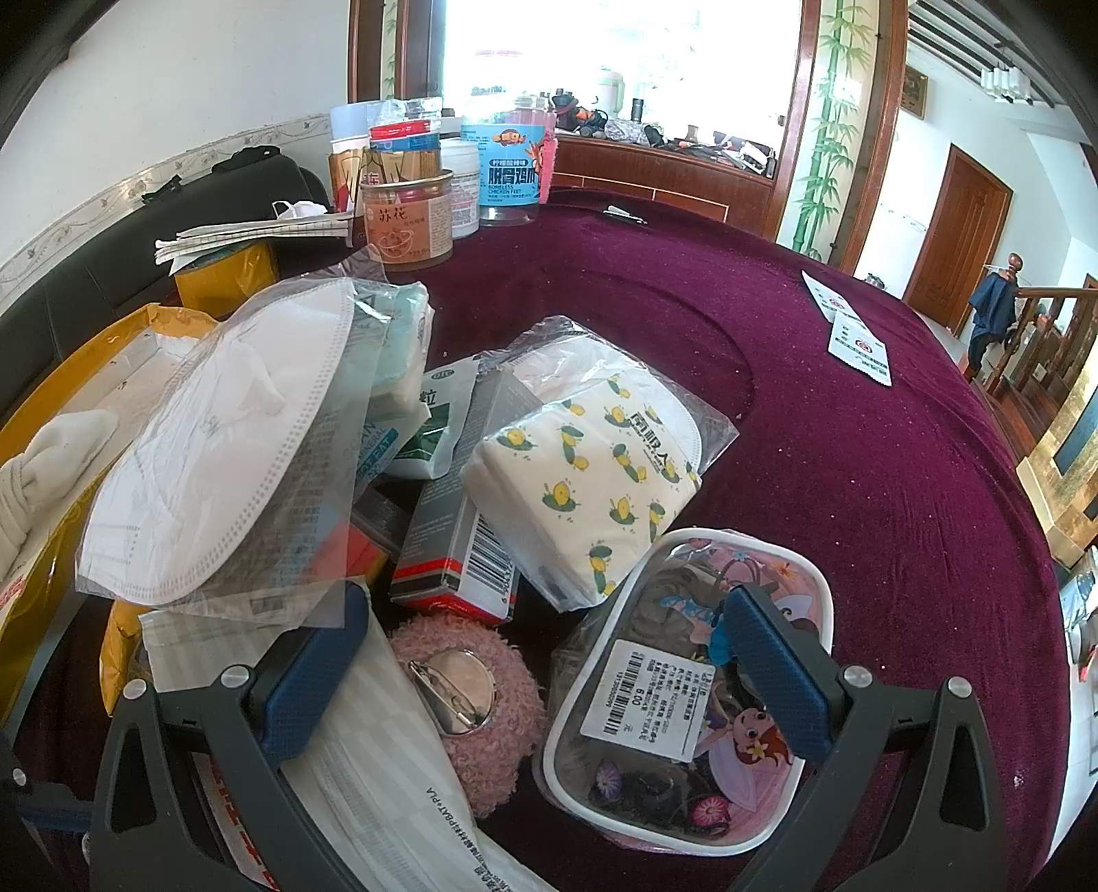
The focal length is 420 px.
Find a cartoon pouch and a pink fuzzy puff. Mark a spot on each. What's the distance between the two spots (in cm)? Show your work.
Cartoon pouch: at (577, 484), depth ≈ 11.6 cm
Pink fuzzy puff: at (486, 757), depth ≈ 8.5 cm
Gap in the image plane ≈ 7.0 cm
Depth gap = 11.6 - 8.5 = 3.1 cm
Straight-line distance = √(gap in the image plane² + depth gap²) = √(7.0² + 3.1²) = 7.7 cm
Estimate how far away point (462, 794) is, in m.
0.073
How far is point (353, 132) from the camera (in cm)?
32.3
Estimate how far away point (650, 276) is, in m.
0.347
